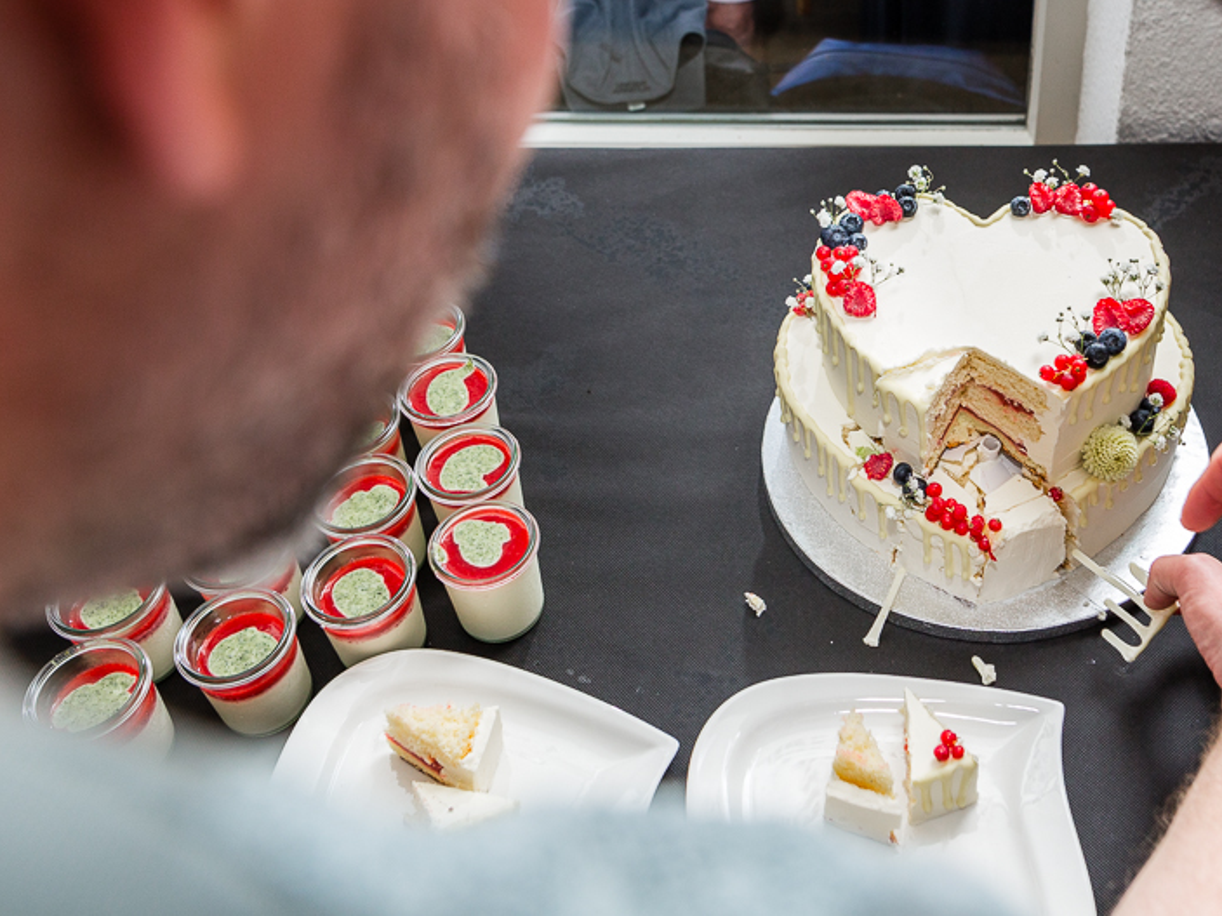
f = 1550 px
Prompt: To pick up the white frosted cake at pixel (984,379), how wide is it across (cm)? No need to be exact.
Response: 27 centimetres

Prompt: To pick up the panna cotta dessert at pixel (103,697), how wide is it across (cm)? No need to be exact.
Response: 6 centimetres

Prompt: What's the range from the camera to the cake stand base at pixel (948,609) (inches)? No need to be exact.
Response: 38 inches

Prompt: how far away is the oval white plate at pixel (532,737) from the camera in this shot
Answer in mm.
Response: 921 millimetres

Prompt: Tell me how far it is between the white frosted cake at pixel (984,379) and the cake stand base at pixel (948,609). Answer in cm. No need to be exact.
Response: 14 centimetres

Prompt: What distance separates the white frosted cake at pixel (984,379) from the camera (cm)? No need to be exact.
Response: 96 centimetres

